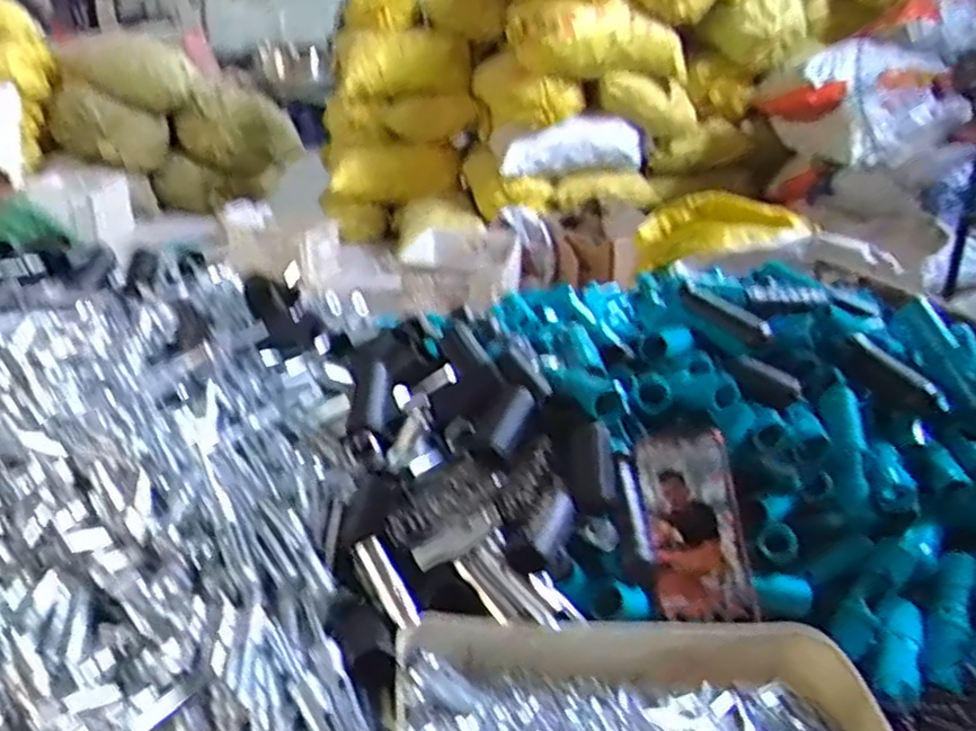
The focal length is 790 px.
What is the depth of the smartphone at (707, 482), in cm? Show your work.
Edges: (673, 431), (709, 622)
Actual size parallel to the image plane ≈ 15.5 cm
Apparent size = √((709 − 673)² + (622 − 431)²) = 194 px
Distance from the camera = focal length × actual size ÷ apparent size = 790 × 15.5 ÷ 194 = 63.1 cm
